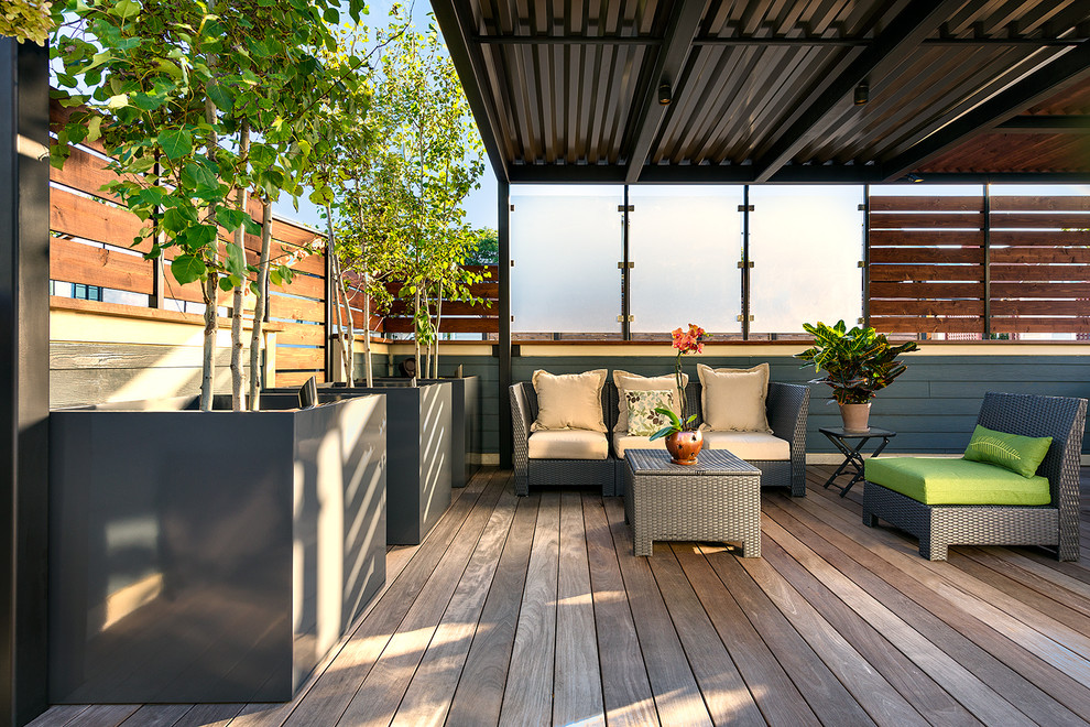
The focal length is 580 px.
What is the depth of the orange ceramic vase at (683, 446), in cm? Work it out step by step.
Opposite edges: (665, 444), (702, 444)
Actual size ≈ 20.5 cm
Size in the image = 702 − 665 = 37 px
Distance = focal length × actual size / size in the image = 580 × 20.5 / 37 = 321.4 cm
